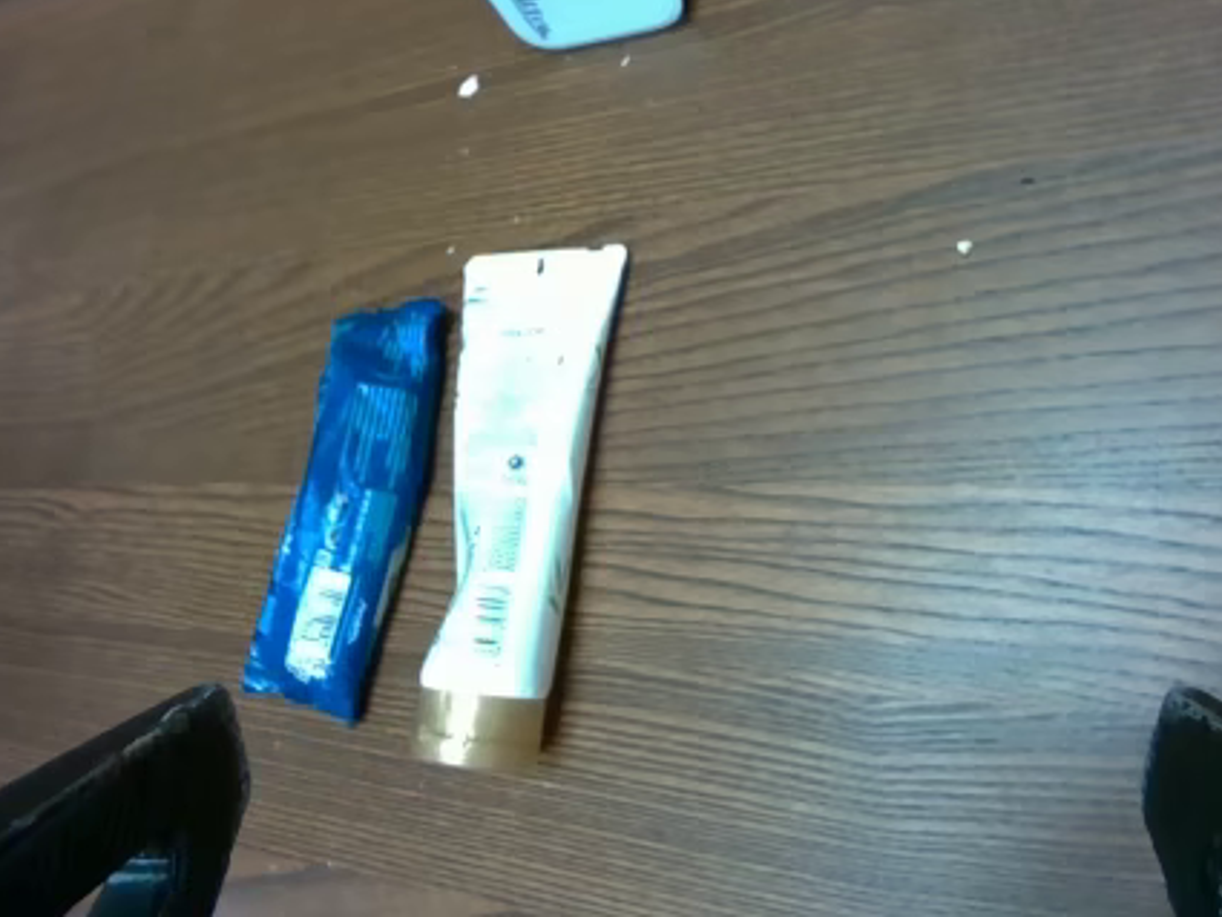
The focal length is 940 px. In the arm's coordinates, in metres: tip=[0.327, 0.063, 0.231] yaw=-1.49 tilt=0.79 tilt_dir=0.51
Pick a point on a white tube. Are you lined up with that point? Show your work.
White tube: at (541, 297)
Going straight down, the gripper lands at: (971, 681)
Offset right in the picture ≈ -0.167 m
Offset up in the picture ≈ 0.156 m
Picture right, in the arm's axes = (cos(yaw), sin(yaw)) = (cos(-1.49), sin(-1.49)) = (0.081, -0.997)
Picture up, in the arm's axes = (-sin(yaw), cos(yaw)) = (0.997, 0.081)
Move = offset right * picture right + offset up * picture up = -0.167 * (0.081, -0.997) + 0.156 * (0.997, 0.081) = (0.142, 0.179) m
New position = tip + move = (0.327, 0.063) + (0.142, 0.179) = (0.469, 0.242) m
Distance to move = sqrt(0.142^2 + 0.179^2) = 0.228 m
Lined up (within 0.02 m)? 0.228 >= 0.02, so no
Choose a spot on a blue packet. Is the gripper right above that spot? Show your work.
Blue packet: at (349, 524)
Going straight down, the gripper lands at: (971, 681)
Offset right in the picture ≈ -0.246 m
Offset up in the picture ≈ 0.059 m
Picture right, in the arm's axes = (cos(yaw), sin(yaw)) = (cos(-1.49), sin(-1.49)) = (0.081, -0.997)
Picture up, in the arm's axes = (-sin(yaw), cos(yaw)) = (0.997, 0.081)
Move = offset right * picture right + offset up * picture up = -0.246 * (0.081, -0.997) + 0.059 * (0.997, 0.081) = (0.039, 0.250) m
New position = tip + move = (0.327, 0.063) + (0.039, 0.250) = (0.366, 0.313) m
Distance to move = sqrt(0.039^2 + 0.250^2) = 0.253 m
Lined up (within 0.02 m)? 0.253 >= 0.02, so no
